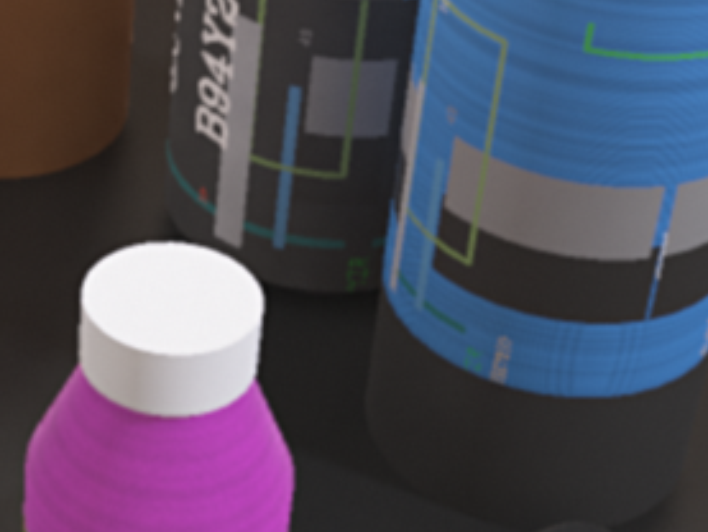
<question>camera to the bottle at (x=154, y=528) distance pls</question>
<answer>around 379 mm</answer>
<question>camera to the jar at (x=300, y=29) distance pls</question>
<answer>around 531 mm</answer>
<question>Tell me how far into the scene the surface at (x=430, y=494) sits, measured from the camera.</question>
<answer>around 527 mm</answer>
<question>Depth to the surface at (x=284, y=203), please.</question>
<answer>around 560 mm</answer>
